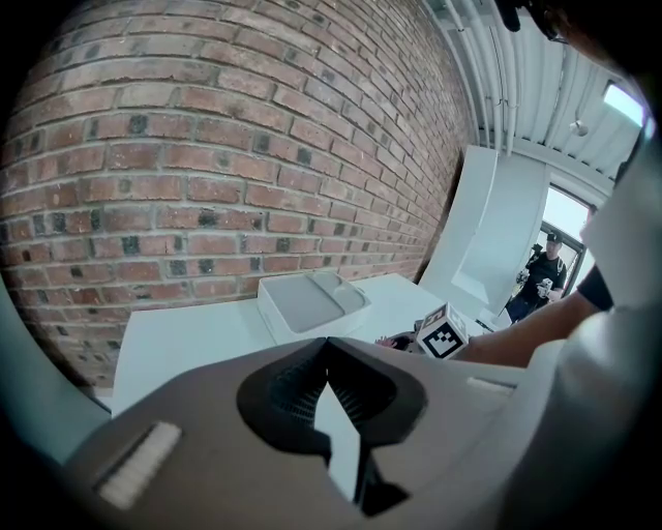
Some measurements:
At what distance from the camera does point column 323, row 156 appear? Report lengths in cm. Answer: 36.6 centimetres.
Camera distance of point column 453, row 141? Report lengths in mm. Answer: 801 millimetres.
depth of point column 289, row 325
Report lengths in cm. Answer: 27.3 centimetres.
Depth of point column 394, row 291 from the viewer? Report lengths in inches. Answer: 28.9 inches.
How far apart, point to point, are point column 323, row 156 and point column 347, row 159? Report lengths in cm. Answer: 8.5 centimetres.
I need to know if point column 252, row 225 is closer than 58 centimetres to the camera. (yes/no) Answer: Yes.
